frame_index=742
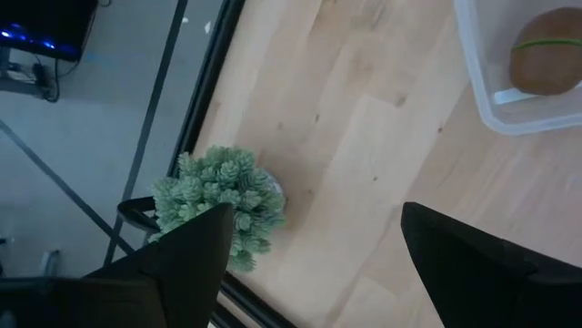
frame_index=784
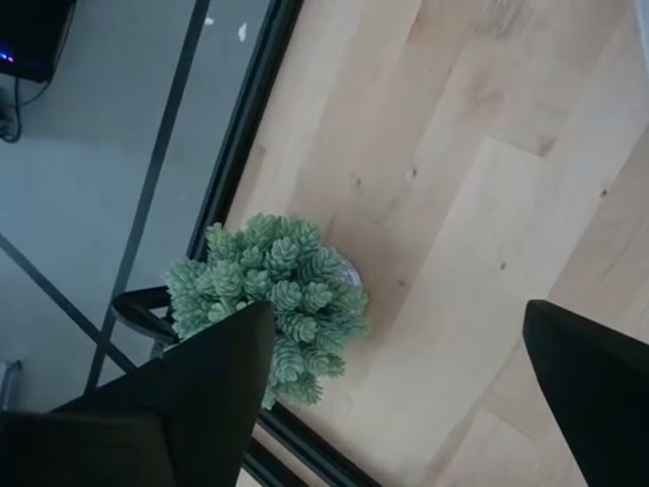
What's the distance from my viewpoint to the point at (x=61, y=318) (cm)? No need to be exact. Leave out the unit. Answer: 224
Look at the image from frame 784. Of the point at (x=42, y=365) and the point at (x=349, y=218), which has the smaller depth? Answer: point at (x=349, y=218)
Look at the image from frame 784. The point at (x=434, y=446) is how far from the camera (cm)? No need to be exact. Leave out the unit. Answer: 35
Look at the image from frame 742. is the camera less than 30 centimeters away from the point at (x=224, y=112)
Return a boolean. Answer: False
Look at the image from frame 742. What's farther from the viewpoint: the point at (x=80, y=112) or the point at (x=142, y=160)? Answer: point at (x=80, y=112)
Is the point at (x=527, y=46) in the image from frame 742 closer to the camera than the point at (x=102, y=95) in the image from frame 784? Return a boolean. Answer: True
